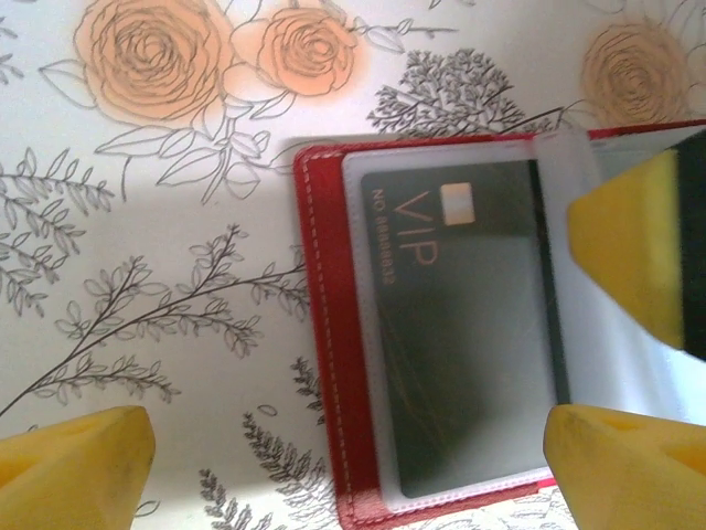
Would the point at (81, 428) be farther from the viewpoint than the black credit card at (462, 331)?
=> no
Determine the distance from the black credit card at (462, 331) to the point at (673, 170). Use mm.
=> 61 mm
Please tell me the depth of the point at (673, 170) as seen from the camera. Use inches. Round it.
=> 3 in
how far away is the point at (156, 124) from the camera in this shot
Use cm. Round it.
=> 11 cm
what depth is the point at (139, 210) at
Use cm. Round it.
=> 11 cm
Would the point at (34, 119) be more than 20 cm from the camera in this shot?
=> no
